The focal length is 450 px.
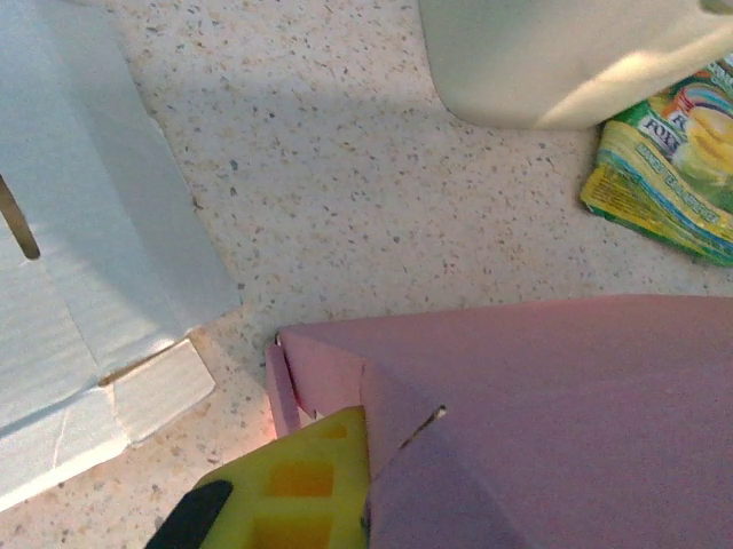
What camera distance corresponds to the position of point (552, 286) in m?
0.24

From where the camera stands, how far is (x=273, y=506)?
0.192ft

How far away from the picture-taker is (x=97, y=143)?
0.15m

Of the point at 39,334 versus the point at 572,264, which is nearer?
the point at 39,334

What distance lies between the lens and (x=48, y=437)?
0.14 meters

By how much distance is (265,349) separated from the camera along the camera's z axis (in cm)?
18.2

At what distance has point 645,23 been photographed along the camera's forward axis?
0.16 m

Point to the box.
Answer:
[550,400]

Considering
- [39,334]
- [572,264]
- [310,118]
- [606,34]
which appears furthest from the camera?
[572,264]

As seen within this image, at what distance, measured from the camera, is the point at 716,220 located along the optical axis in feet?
0.84

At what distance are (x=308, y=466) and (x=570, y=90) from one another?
208 millimetres

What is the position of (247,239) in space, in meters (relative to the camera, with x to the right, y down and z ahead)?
(-0.050, -0.014, 0.187)

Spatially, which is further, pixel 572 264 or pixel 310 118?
pixel 572 264

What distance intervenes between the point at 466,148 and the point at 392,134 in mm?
42

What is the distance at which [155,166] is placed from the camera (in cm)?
17.1

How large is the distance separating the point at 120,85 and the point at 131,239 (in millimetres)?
62

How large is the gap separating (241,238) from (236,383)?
59 mm

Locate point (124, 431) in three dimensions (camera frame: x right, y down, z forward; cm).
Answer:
(-8.2, 5.3, 14.9)
